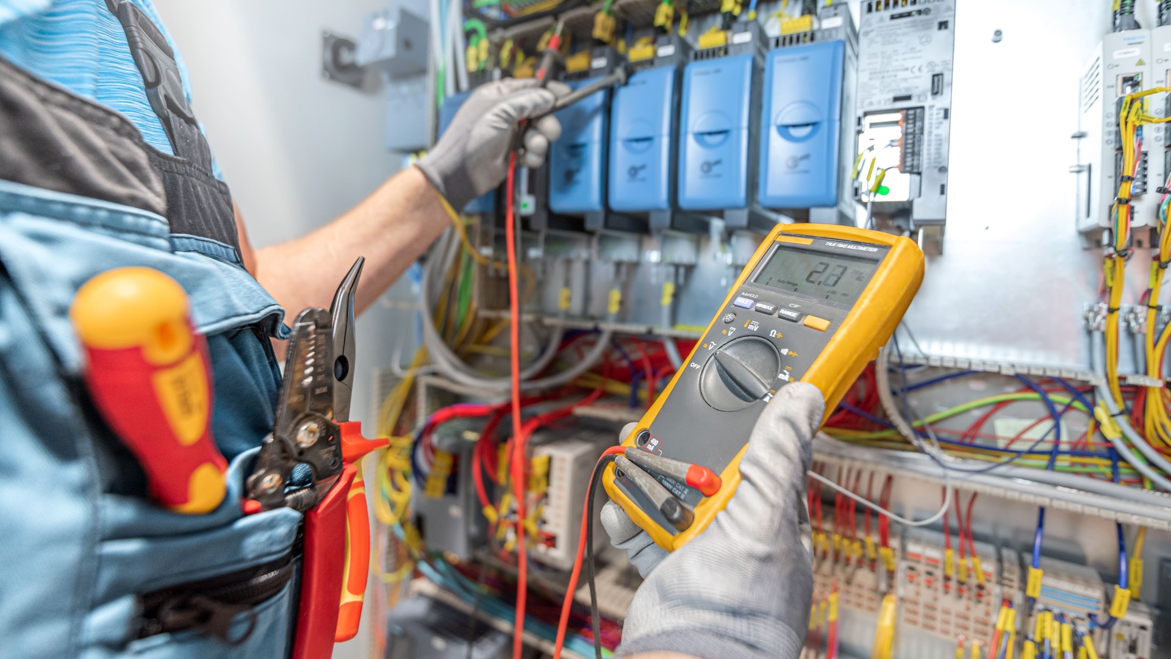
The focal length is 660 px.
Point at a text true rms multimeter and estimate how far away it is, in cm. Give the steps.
Position in the image: (753, 358)
Opposite edges: (629, 512), (882, 234)
Size in the image = √((882 - 629)² + (512 - 234)²) = 376 px
True size ≈ 22.2 cm
Depth = focal length · true size / size in the image = 660 · 22.2 / 376 = 39.0 cm
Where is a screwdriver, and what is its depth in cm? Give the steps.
Position in the image: (153, 382)
Opposite edges: (111, 270), (198, 514)
Size in the image = √((198 - 111)² + (514 - 270)²) = 259 px
True size ≈ 9.2 cm
Depth = focal length · true size / size in the image = 660 · 9.2 / 259 = 23.4 cm
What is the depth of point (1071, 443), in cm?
56.6
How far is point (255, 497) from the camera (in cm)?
31.5
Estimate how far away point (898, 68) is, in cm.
46.8
